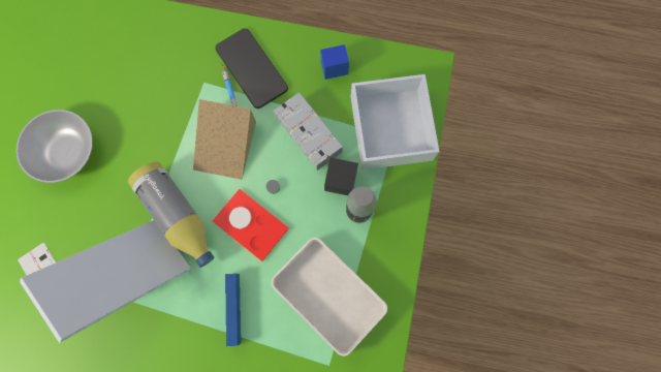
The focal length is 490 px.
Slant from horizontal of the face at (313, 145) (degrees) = 0
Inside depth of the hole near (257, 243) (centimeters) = 0.5
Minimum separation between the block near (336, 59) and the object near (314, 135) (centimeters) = 6.4
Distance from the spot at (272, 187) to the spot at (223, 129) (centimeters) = 13.8
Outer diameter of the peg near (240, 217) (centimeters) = 3.9
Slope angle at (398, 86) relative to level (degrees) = 90
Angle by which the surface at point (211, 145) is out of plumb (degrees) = 60
